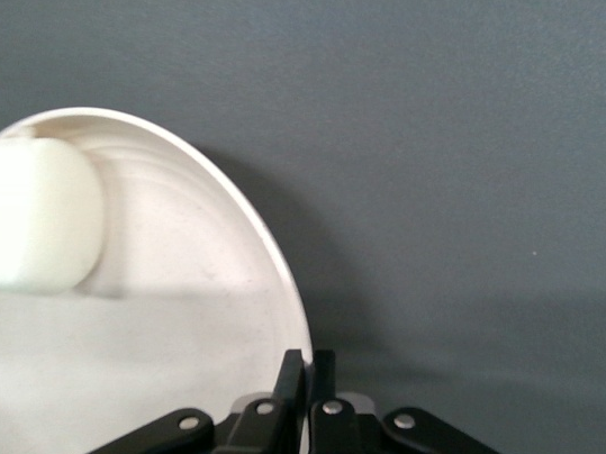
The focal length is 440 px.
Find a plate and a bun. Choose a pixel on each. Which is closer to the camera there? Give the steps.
Plate: pixel (191, 328), depth ≈ 20.1 cm
Bun: pixel (28, 215), depth ≈ 17.1 cm
Depths: 17.1 < 20.1
Closer: bun
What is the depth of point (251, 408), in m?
0.119
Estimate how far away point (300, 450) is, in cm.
14.0
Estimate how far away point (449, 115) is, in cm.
17.6
